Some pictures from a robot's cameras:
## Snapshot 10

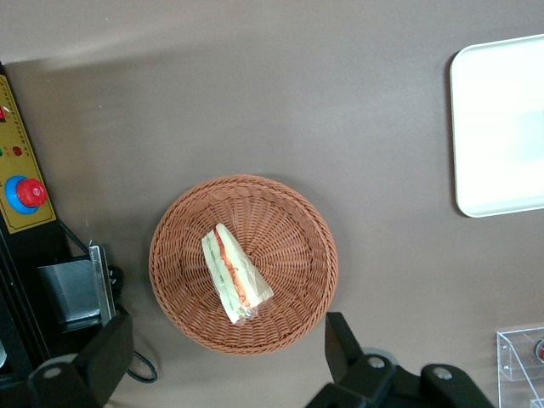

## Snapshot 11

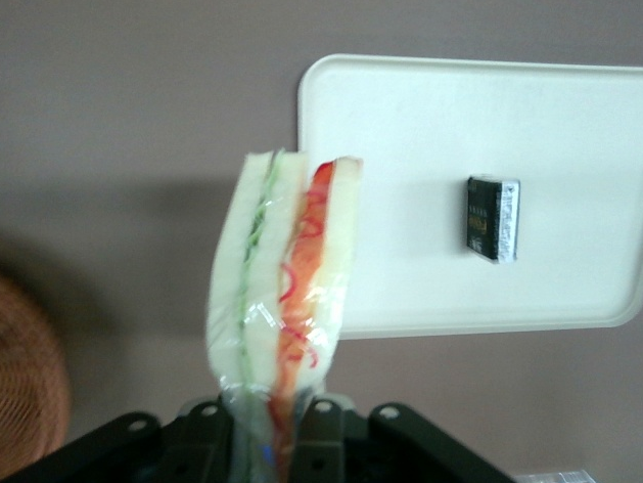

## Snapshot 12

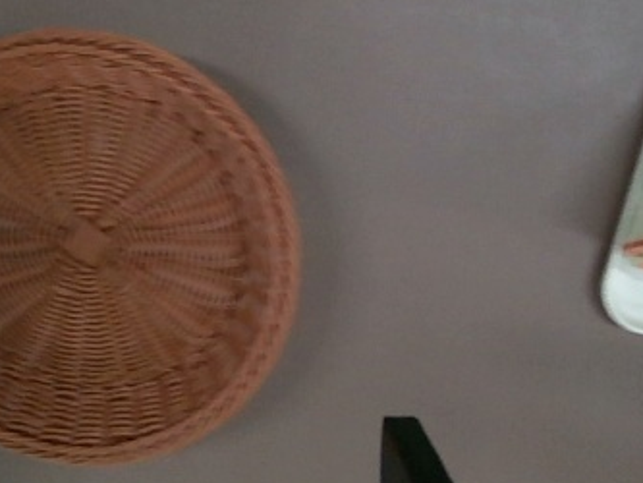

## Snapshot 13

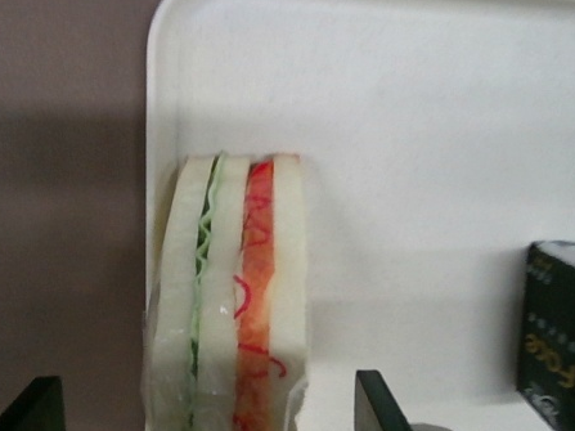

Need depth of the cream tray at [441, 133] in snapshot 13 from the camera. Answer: roughly 0.214 m
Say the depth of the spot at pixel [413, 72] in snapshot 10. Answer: roughly 0.506 m
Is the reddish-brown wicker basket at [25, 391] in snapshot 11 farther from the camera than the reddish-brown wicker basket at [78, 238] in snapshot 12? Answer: no
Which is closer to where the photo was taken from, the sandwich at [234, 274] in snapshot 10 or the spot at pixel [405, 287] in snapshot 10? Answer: the sandwich at [234, 274] in snapshot 10
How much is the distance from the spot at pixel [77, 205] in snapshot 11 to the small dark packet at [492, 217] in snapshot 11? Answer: roughly 0.376 m
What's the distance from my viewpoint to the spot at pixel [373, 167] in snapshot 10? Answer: roughly 0.533 m
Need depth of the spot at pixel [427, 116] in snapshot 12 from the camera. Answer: roughly 0.514 m
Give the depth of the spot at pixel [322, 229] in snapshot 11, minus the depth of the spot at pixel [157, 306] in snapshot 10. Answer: -0.436 m
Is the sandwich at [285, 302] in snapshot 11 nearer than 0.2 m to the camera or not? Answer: yes
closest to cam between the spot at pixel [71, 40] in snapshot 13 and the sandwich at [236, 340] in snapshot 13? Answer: the sandwich at [236, 340] in snapshot 13
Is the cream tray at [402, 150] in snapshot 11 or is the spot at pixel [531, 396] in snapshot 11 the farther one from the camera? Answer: the spot at pixel [531, 396] in snapshot 11
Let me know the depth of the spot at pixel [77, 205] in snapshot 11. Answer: roughly 0.363 m
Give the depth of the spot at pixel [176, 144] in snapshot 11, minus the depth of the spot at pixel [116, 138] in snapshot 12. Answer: -0.137 m
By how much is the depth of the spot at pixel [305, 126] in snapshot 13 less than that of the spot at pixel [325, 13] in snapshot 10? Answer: 0.286 m
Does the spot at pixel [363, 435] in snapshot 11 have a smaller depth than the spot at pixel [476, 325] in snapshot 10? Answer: yes
